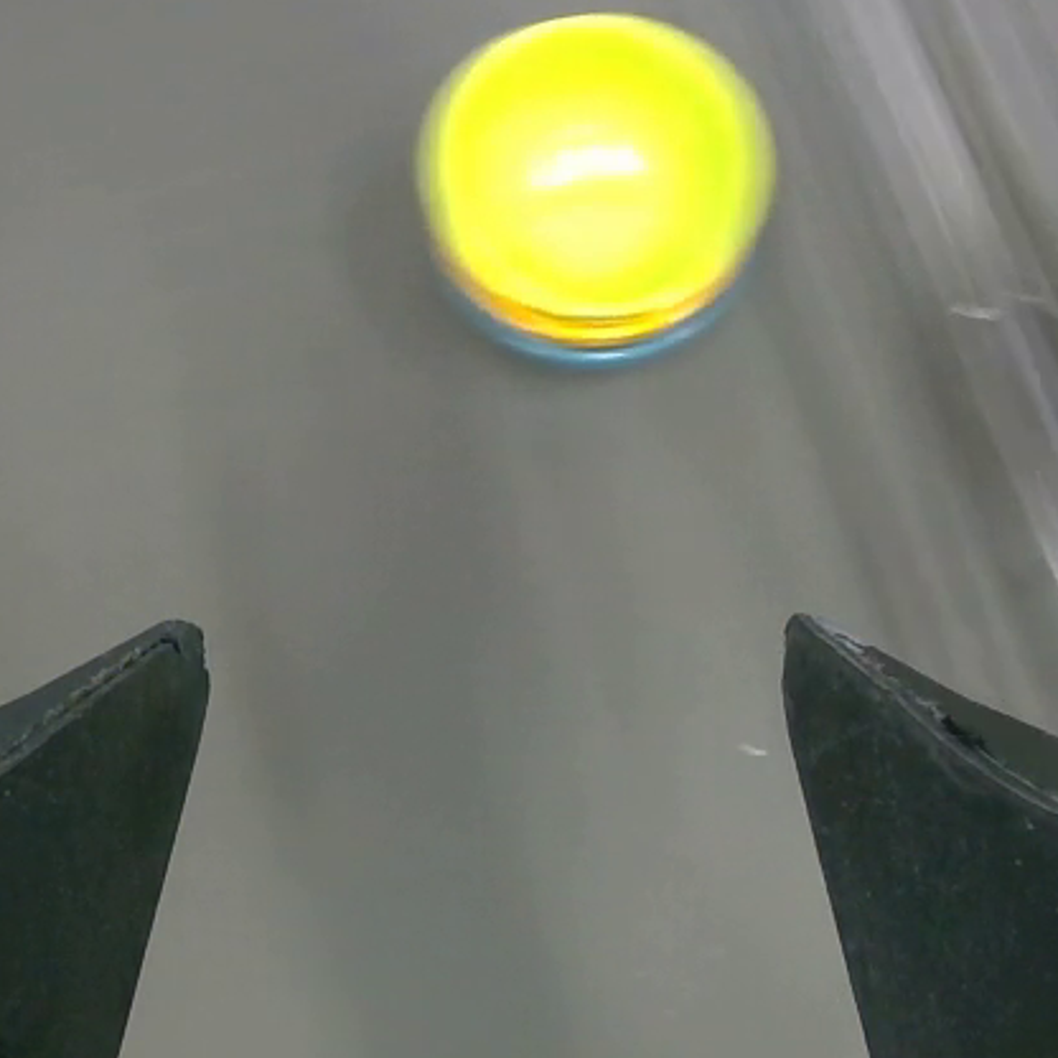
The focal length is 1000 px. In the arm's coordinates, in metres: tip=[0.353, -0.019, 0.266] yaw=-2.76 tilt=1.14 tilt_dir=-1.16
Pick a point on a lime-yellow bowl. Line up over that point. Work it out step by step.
Lime-yellow bowl: at (598, 153)
Spot straight below the gripper: (537, 728)
Gap right in the image ≈ 0.027 m
Gap up in the image ≈ 0.202 m
Image right, in the arm's axes = (cos(yaw), sin(yaw)) = (cos(-2.76), sin(-2.76)) = (-0.928, -0.372)
Image up, in the arm's axes = (-sin(yaw), cos(yaw)) = (0.372, -0.928)
Move = gap right × image right + gap up × image up = 0.027 × (-0.928, -0.372) + 0.202 × (0.372, -0.928) = (0.050, -0.198) m
Goal = tip + move = (0.353, -0.019) + (0.050, -0.198) = (0.403, -0.217) m
Distance to move = √(0.050² + (-0.198)²) = 0.204 m
Lined up already (within 0.02 m)? 0.204 ≥ 0.02, so no
